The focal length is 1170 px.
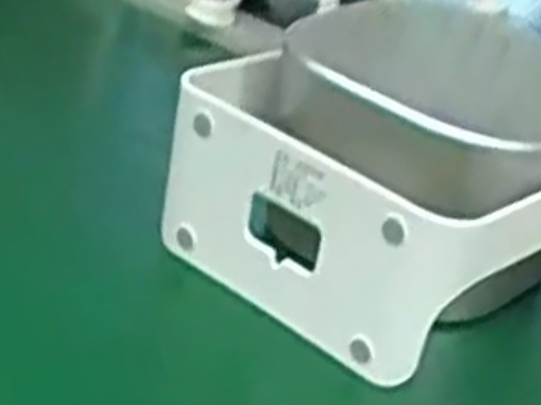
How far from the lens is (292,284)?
1.676ft

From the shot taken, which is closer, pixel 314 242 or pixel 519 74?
pixel 314 242

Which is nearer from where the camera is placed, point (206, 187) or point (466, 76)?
point (206, 187)

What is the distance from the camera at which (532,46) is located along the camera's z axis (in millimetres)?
612

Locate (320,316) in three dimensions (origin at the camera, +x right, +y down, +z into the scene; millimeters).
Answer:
(21, 48, 498)

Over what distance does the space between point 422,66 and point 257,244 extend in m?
0.154

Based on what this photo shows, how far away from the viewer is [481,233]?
45.2 centimetres

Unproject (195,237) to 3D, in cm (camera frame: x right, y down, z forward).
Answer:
(-3.5, 1.6, 54.0)

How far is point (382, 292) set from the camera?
18.83 inches

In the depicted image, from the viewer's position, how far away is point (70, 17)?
92.6cm

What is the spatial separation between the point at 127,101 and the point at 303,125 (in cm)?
40.6

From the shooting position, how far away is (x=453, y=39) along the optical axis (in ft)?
1.998

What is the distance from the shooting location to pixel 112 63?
939mm

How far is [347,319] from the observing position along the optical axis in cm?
49.2

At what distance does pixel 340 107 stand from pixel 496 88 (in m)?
0.123

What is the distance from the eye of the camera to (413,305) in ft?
1.553

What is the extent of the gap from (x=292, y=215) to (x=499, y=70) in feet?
0.585

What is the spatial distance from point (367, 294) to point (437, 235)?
0.145ft

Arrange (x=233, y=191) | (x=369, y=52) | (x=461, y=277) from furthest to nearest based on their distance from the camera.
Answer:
(x=369, y=52)
(x=233, y=191)
(x=461, y=277)

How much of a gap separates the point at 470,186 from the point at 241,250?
0.347 feet

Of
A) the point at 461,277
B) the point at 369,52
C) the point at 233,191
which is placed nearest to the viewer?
the point at 461,277

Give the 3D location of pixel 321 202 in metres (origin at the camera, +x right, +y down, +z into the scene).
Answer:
(0.021, 0.000, 0.484)

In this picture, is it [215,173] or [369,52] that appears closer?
[215,173]
